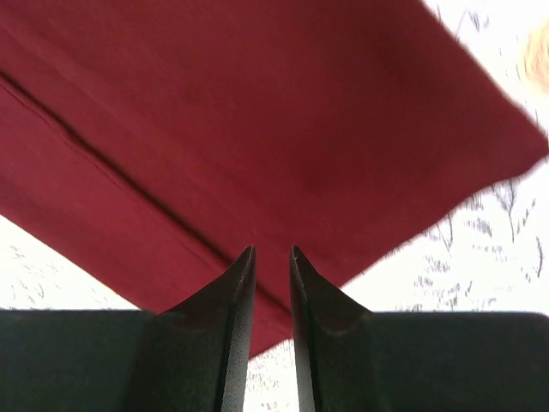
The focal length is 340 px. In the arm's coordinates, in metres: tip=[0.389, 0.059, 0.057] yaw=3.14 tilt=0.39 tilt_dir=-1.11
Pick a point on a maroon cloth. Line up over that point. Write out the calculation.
Maroon cloth: at (177, 133)
Spot straight below the gripper: (288, 202)
Gap right in the image ≈ -0.061 m
Gap up in the image ≈ 0.037 m
Image right, in the arm's axes = (cos(yaw), sin(yaw)) = (cos(3.14), sin(3.14)) = (-1.000, 0.002)
Image up, in the arm's axes = (-sin(yaw), cos(yaw)) = (-0.002, -1.000)
Move = gap right · image right + gap up · image up = -0.061 · (-1.000, 0.002) + 0.037 · (-0.002, -1.000) = (0.061, -0.037) m
Target = tip + move = (0.389, 0.059) + (0.061, -0.037) = (0.450, 0.022) m
Length of the move = √(0.061² + (-0.037)²) = 0.071 m
Already lined up (within 0.02 m)? 0.071 ≥ 0.02, so no
